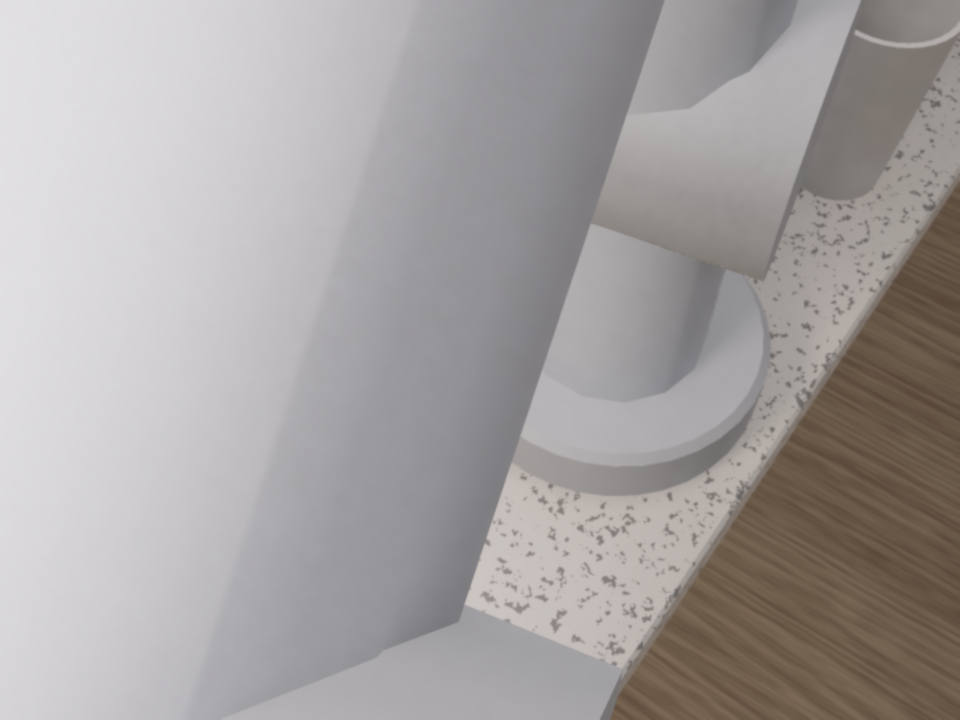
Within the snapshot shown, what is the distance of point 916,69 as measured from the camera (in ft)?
1.905

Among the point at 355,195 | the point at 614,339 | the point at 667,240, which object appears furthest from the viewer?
the point at 614,339

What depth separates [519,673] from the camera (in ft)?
0.424

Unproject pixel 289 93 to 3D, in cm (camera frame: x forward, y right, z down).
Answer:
(10.6, -1.6, -2.2)

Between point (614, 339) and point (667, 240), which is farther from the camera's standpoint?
point (614, 339)

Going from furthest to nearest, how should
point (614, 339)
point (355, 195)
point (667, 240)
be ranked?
point (614, 339), point (667, 240), point (355, 195)

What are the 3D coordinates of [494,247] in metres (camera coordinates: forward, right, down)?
(0.119, 0.001, -0.011)

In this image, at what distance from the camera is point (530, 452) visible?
0.553 meters

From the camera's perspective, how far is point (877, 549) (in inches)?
60.55

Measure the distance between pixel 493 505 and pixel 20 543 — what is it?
0.051 m

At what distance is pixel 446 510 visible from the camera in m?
0.126

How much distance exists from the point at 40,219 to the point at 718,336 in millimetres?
492

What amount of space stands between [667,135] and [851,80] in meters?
0.227

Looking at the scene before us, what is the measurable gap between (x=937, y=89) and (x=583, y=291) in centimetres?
33.2

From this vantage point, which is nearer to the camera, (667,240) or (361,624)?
(361,624)

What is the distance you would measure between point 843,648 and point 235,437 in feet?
4.810

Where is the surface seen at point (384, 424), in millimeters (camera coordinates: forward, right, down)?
(116, -9, 6)

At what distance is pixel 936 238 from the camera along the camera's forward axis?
1.814 metres

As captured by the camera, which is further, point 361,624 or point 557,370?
point 557,370

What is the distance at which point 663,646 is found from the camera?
146.5cm

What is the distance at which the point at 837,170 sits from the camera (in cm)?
64.6

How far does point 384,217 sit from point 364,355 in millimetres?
12

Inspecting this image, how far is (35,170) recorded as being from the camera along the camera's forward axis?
0.104 metres
